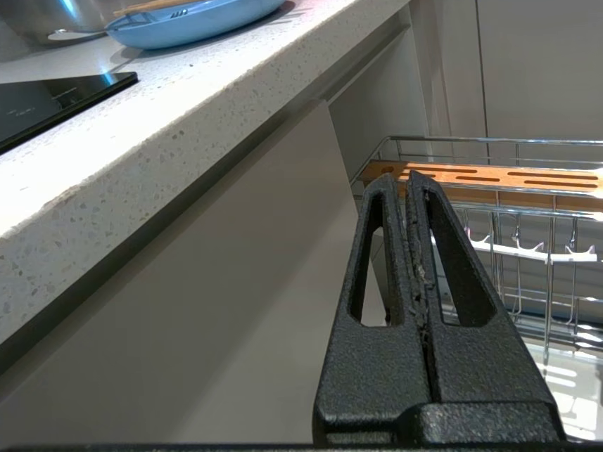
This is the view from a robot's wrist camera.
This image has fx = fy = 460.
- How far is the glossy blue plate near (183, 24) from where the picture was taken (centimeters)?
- 40.6 centimeters
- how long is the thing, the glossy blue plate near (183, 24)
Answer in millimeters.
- 162 millimeters
